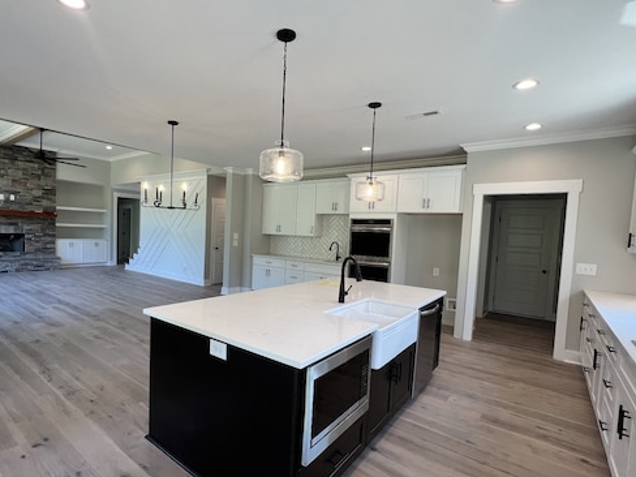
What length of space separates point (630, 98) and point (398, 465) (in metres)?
3.47

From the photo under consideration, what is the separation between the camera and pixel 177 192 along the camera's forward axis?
8.44 m

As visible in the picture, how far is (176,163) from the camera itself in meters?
8.29

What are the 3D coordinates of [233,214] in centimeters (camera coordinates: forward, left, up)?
(714, 181, 49)

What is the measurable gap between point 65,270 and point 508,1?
1059 centimetres

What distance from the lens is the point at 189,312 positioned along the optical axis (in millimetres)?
2112

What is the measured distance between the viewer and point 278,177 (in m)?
2.60

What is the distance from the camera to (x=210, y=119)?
12.5 ft

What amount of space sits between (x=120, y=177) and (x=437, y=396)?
10.0 metres

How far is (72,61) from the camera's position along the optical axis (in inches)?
95.8

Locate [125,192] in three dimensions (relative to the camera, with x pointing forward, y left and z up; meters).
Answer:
(10.58, 6.23, 1.48)

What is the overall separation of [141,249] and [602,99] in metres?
9.63

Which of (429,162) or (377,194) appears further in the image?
(429,162)

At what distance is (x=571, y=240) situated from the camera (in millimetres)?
4311

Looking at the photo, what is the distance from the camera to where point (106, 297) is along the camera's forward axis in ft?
19.6

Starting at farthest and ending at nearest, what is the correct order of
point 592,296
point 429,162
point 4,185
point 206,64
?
point 4,185, point 429,162, point 592,296, point 206,64

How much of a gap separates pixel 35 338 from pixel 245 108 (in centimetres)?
359

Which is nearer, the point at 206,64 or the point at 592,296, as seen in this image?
the point at 206,64

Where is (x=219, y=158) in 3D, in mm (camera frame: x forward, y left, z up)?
(5984, 1764, 1393)

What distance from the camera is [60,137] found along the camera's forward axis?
7.40 metres

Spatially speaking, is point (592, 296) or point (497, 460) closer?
point (497, 460)

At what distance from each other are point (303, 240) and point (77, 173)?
7.05 metres

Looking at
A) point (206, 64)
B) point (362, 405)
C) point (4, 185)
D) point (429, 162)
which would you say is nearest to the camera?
point (362, 405)
